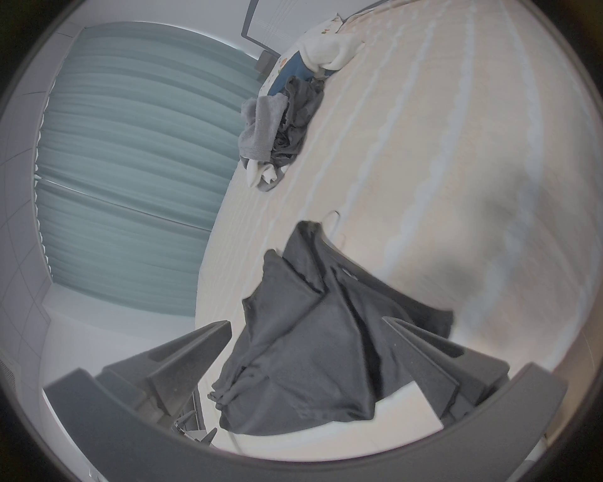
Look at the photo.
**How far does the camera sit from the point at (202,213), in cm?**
149.6 centimeters

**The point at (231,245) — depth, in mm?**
554 millimeters

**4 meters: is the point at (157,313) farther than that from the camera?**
no

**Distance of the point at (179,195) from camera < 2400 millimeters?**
yes

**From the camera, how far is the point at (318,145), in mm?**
263 millimeters

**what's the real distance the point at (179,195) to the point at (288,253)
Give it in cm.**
162.0 centimeters

